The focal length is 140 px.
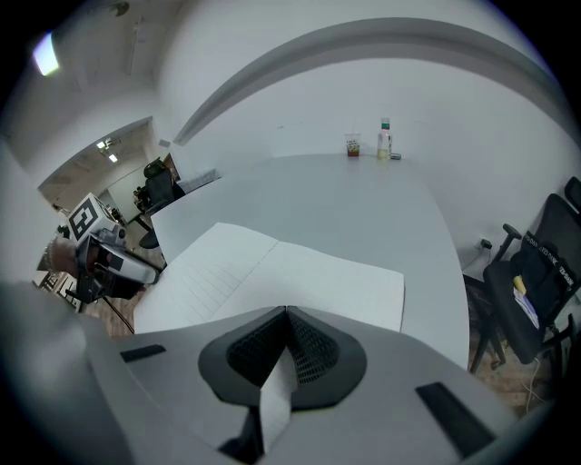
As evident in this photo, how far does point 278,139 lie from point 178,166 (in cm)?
234.2

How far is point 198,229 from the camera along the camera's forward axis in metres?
0.277

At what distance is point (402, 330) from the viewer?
0.078 metres

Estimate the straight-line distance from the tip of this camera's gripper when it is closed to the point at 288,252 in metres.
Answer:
0.077

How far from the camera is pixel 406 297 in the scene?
0.098 meters

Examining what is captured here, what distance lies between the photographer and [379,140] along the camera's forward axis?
1.670 feet

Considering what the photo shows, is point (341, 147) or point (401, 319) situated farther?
point (341, 147)

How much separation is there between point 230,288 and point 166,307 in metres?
0.095

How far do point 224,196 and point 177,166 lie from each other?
9.056 feet

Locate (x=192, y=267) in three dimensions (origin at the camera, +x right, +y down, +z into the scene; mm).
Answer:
(-140, 44, 183)

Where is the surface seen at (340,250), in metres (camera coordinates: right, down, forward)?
(0.066, 0.015, 0.161)

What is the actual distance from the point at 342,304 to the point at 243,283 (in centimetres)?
10.5

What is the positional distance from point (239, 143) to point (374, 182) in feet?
4.616

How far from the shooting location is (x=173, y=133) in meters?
1.568

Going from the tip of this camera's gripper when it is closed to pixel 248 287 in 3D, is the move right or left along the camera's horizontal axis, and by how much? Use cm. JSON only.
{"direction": "left", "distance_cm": 3.4}

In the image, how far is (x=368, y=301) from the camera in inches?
4.15

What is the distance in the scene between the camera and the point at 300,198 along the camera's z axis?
0.982 ft

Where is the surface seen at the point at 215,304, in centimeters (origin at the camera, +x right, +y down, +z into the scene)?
(-7.6, 7.1, 13.0)

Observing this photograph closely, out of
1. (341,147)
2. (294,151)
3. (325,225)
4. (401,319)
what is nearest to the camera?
(401,319)

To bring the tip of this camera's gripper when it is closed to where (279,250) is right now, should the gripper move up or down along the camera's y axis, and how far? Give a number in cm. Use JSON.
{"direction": "up", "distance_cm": 3.7}

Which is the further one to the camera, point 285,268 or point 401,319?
point 285,268

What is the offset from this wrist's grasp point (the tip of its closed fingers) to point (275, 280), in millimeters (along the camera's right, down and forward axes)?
(-5, -8, 38)

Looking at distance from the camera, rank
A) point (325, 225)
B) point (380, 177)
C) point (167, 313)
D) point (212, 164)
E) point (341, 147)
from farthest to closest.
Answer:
point (212, 164) → point (341, 147) → point (380, 177) → point (325, 225) → point (167, 313)

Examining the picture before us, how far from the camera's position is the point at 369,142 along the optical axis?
2.094 feet

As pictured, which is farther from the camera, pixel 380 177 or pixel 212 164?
pixel 212 164

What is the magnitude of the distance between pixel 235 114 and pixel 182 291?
5.071 feet

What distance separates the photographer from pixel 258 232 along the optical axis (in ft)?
0.723
